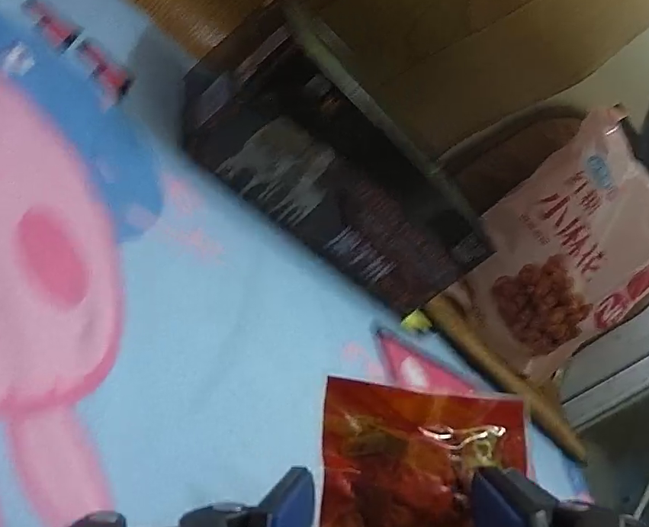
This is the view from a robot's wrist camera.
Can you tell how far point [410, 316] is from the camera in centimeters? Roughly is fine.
41 centimeters

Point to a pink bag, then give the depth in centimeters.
[580, 252], 47 centimeters

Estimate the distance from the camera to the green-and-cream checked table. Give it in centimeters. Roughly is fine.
not in the image

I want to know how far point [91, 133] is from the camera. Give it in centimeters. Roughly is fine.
22 centimeters

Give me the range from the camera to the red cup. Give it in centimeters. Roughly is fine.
not in frame

